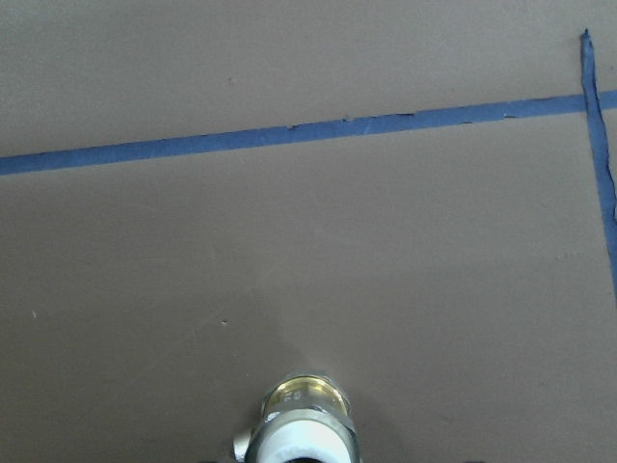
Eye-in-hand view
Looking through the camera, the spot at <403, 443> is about 0.235 m away.
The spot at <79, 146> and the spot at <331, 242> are 0.147 m apart.
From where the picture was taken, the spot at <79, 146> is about 0.245 m away.
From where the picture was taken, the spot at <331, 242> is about 0.242 m away.
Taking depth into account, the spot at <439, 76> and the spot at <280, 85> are 0.088 m apart.
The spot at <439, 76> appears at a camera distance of 0.247 m.
